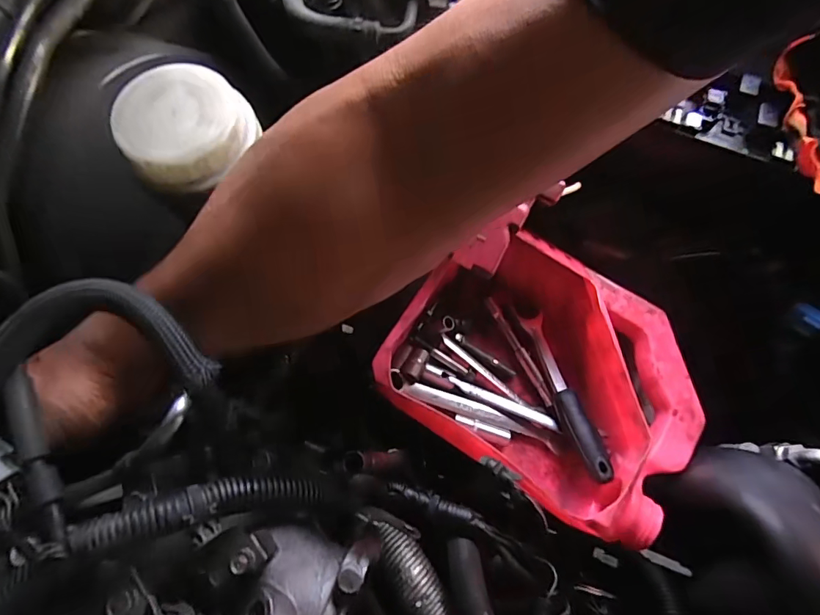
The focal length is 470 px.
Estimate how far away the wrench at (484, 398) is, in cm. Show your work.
Opposite edges: (427, 369), (557, 424)
Actual size across the line of sight ≈ 14.3 cm
Apparent size = sqrt((557 - 427)^2 + (424 - 369)^2) = 141 px
Depth = focal length * actual size / apparent size = 470 * 14.3 / 141 = 47.7 cm
